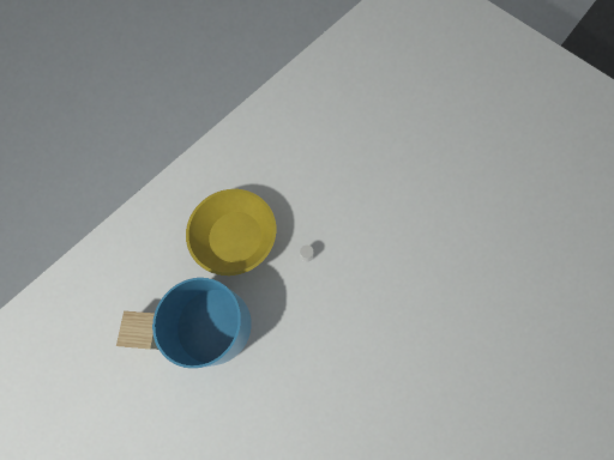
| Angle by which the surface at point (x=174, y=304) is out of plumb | 0° |
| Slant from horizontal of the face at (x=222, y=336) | 0° |
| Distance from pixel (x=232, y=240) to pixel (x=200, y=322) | 109 mm |
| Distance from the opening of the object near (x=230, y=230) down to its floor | 25 mm |
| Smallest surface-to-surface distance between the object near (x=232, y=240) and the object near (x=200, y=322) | 11 mm |
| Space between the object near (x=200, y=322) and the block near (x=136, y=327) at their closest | 10 mm |
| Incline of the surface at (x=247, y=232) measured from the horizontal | 0° |
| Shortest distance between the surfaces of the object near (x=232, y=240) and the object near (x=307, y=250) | 33 mm |
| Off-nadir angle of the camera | 18° |
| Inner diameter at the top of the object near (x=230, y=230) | 104 mm |
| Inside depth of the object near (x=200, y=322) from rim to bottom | 66 mm |
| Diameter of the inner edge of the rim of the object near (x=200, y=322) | 88 mm |
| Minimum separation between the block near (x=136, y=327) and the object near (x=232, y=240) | 70 mm |
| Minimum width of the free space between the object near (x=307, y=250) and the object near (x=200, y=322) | 89 mm |
